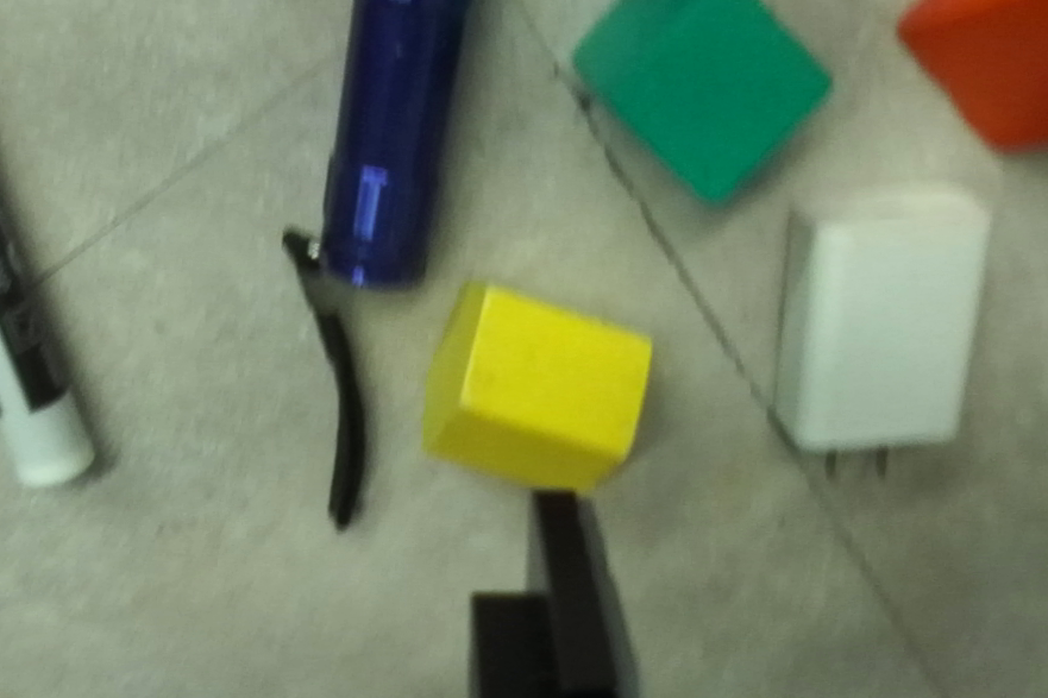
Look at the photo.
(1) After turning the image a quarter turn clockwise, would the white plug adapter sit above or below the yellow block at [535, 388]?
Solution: Below.
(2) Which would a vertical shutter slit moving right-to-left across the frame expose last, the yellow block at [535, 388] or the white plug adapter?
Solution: The yellow block.
